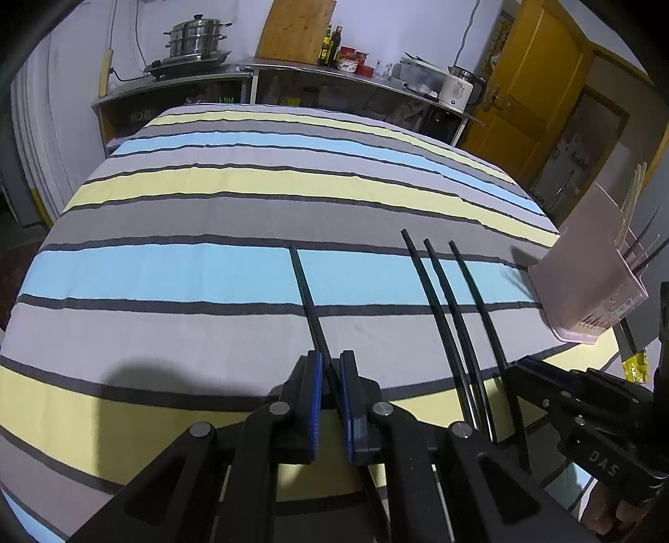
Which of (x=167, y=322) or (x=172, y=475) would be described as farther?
(x=167, y=322)

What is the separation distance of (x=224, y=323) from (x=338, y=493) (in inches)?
4.07

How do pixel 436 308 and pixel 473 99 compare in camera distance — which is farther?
pixel 473 99

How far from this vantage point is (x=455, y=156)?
401 millimetres

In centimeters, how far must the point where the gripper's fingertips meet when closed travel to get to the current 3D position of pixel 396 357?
3.8

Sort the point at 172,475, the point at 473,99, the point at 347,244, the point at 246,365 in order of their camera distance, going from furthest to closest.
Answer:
the point at 473,99 > the point at 347,244 > the point at 246,365 > the point at 172,475

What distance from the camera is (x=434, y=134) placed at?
1262mm

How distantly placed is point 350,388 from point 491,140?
1702mm

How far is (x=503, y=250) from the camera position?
0.775 ft

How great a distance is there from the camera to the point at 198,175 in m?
0.195

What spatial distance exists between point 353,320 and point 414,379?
4.9 centimetres

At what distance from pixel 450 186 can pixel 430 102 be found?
3.135 feet

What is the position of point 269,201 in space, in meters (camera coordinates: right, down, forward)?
(-0.050, -0.072, 0.191)

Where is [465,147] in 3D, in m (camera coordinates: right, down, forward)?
(0.775, -0.842, 1.172)

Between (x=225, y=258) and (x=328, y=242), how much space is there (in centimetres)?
7.1

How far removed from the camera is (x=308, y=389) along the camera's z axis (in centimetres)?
9.1

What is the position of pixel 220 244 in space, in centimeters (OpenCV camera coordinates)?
(-7.4, -3.2, 15.6)

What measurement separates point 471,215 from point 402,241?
0.438ft

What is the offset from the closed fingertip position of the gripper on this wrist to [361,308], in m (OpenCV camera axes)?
(0.018, -0.025, 0.023)

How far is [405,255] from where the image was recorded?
19.0 cm

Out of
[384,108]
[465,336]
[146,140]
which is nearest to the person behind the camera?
[465,336]

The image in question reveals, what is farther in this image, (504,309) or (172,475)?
(504,309)

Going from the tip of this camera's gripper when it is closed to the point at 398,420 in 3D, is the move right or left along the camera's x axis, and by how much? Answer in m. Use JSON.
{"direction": "right", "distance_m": 0.021}

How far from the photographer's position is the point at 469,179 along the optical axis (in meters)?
0.340

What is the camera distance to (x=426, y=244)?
0.203 meters

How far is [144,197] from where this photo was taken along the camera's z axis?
166 millimetres

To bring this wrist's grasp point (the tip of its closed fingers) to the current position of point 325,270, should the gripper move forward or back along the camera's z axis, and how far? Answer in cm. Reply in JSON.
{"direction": "forward", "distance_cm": 3.3}
